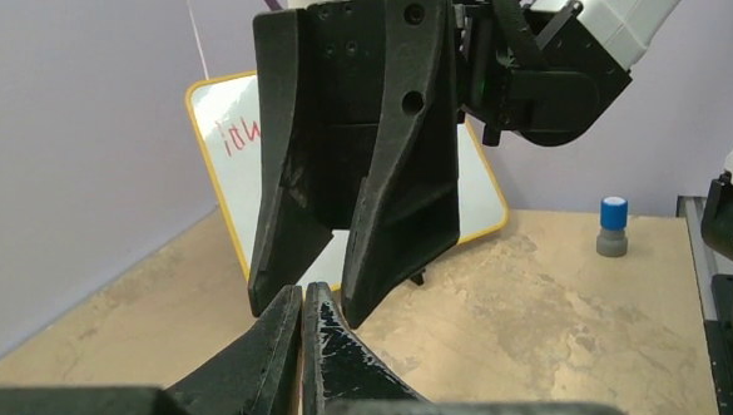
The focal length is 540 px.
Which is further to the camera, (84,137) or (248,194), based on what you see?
(84,137)

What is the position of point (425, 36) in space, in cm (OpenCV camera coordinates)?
(2.0, -6.0, 19.2)

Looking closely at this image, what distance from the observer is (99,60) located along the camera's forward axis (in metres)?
0.739

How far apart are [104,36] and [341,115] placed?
669 mm

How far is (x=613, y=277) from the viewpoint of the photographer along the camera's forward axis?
1.951 ft

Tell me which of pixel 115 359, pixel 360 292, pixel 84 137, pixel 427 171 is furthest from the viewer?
pixel 84 137

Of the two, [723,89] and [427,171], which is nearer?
[427,171]

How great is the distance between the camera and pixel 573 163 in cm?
75.5

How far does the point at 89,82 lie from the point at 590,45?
672mm

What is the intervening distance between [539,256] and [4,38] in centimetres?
69.5

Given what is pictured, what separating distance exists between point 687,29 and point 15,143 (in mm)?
815

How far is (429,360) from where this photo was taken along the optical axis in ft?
1.676

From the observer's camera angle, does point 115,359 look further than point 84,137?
No

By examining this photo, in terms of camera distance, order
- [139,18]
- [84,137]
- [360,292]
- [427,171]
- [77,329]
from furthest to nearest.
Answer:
[139,18], [84,137], [77,329], [427,171], [360,292]

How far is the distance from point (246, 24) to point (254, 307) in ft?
2.522

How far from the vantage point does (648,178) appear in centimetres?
72.6

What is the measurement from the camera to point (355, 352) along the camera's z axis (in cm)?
9.3

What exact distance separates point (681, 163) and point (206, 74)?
0.742m

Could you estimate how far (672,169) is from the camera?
28.04 inches

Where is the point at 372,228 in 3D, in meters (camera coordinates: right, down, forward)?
(0.002, 0.007, 0.177)

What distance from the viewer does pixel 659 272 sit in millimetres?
593

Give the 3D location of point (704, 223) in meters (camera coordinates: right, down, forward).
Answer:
(0.266, 0.013, 0.439)

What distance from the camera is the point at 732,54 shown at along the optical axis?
63.3cm
